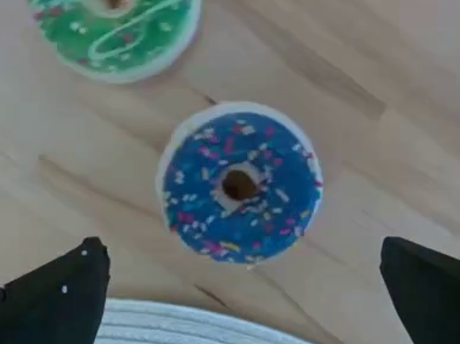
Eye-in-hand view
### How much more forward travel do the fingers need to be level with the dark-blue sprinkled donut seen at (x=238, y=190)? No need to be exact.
Measured along the approach axis, the fingertips are short of the dark-blue sprinkled donut seen at (x=238, y=190) by 0.01 metres.

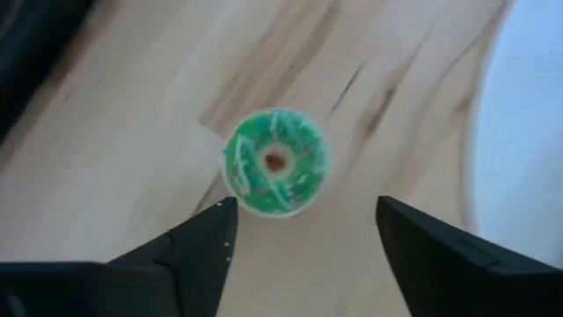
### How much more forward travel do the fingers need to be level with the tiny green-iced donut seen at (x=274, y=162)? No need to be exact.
Measured along the approach axis, the fingertips are short of the tiny green-iced donut seen at (x=274, y=162) by 0.02 metres.

